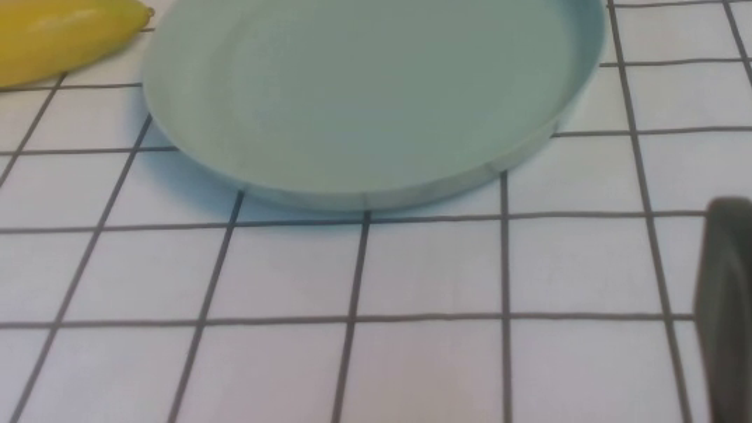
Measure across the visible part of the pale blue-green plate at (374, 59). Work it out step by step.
Actual size ≈ 18.8 cm
Opposite edges: (149, 106), (603, 15)
Size in the image = sqrt((603 - 149)^2 + (106 - 15)^2) = 463 px
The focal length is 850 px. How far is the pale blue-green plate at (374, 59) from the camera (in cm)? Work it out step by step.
Depth = focal length * actual size / size in the image = 850 * 18.8 / 463 = 34.5 cm
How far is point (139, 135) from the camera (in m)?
0.351
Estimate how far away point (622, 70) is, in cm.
35.3
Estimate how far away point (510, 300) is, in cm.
27.2
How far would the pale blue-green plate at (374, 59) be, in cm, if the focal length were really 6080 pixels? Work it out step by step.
Depth = focal length * actual size / size in the image = 6080 * 18.8 / 463 = 246.9 cm
